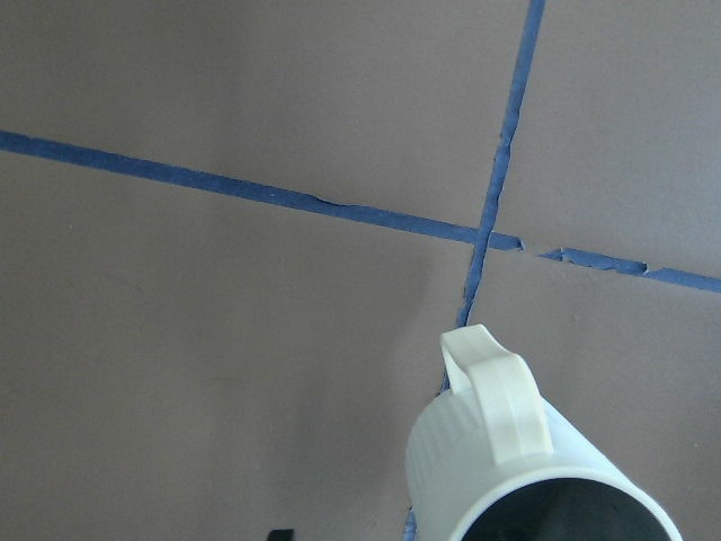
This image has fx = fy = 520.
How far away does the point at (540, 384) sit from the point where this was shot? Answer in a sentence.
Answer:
Seen from the camera, the point at (540, 384) lies at a depth of 0.363m.
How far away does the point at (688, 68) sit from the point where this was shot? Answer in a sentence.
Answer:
Seen from the camera, the point at (688, 68) lies at a depth of 0.340m.
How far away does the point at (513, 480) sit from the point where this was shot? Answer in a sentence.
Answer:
Seen from the camera, the point at (513, 480) lies at a depth of 0.190m.
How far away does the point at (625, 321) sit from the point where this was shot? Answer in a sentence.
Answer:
Seen from the camera, the point at (625, 321) lies at a depth of 0.367m.
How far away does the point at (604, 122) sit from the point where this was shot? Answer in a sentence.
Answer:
Seen from the camera, the point at (604, 122) lies at a depth of 0.336m.
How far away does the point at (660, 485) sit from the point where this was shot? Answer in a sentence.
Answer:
Seen from the camera, the point at (660, 485) lies at a depth of 0.401m.
